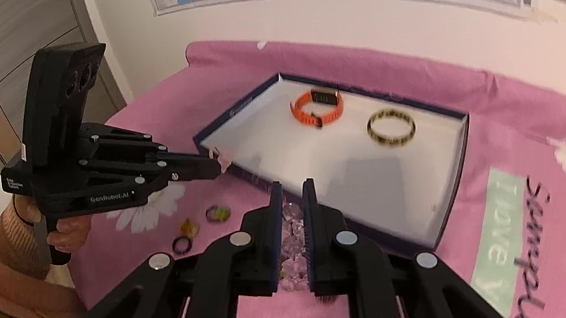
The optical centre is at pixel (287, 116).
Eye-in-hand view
position of the orange watch wrt camera, x right, y up, z backward, units mm? (50, 41, -368)
